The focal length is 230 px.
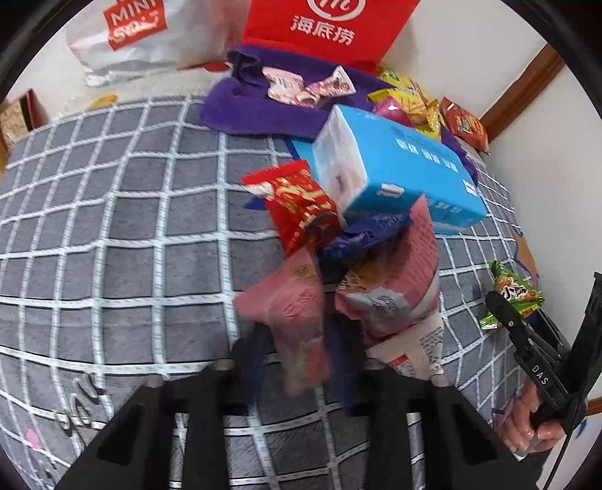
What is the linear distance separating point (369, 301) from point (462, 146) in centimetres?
52.5

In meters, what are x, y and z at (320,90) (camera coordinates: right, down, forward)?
(0.026, -0.185, 0.199)

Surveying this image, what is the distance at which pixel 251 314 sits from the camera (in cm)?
10.7

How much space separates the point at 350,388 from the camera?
0.229 feet

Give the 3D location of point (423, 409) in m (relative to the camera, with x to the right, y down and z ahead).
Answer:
(0.046, 0.053, 0.061)

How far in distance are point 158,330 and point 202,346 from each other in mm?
26

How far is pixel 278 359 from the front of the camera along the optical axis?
0.375 ft

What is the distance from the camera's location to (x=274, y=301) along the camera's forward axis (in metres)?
0.106

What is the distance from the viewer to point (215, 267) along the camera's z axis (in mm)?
131

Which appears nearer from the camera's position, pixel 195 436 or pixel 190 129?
pixel 195 436

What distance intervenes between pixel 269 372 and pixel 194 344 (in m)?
0.043

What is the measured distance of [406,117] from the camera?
222 millimetres

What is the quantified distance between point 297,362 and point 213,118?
194 millimetres

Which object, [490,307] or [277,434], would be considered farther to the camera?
[490,307]

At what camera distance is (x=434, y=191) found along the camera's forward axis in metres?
0.138

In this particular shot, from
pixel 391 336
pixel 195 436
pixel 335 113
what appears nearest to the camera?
pixel 195 436

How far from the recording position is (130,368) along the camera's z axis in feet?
0.294
